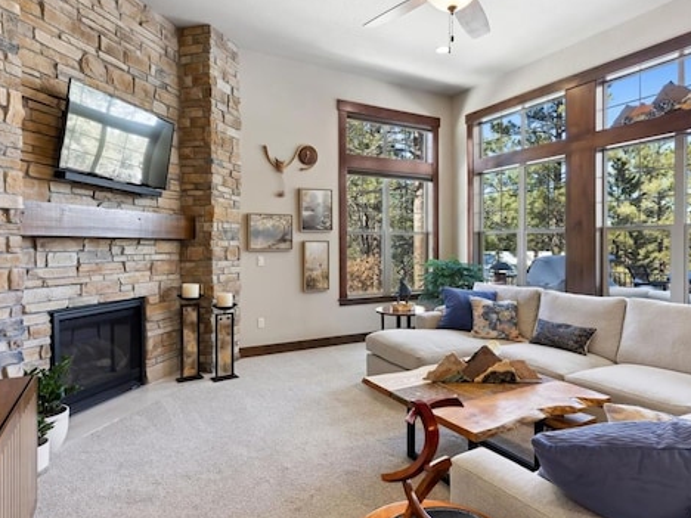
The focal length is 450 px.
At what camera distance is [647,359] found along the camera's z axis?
3101mm

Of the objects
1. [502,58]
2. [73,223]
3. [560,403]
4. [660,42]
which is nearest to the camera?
[560,403]

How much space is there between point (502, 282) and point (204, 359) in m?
3.77

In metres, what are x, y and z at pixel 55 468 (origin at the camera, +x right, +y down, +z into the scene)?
(-1.63, 1.18, 2.64)

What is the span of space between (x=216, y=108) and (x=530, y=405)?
391 centimetres

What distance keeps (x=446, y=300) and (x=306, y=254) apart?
1.85m

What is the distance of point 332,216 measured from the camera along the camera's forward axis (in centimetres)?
565

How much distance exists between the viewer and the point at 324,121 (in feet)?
18.2

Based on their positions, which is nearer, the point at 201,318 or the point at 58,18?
the point at 58,18

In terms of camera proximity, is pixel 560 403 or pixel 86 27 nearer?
pixel 560 403

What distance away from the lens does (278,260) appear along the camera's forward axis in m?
5.33

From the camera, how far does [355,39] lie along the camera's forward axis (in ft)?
15.5

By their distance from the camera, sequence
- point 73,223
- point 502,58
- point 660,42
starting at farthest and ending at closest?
1. point 502,58
2. point 660,42
3. point 73,223

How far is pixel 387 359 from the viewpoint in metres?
3.90

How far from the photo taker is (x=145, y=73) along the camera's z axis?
4.14 m

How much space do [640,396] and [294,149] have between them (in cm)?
420

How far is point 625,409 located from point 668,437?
1.58 feet

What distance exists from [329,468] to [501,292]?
8.59 ft

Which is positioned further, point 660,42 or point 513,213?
point 513,213

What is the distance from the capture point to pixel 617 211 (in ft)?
14.8

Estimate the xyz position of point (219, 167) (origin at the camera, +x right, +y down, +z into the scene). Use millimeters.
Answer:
(-1263, -925, 4625)

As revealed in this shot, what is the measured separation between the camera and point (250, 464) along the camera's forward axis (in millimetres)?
2644

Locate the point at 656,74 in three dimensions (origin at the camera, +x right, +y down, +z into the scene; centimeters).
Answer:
(293, -174, 414)
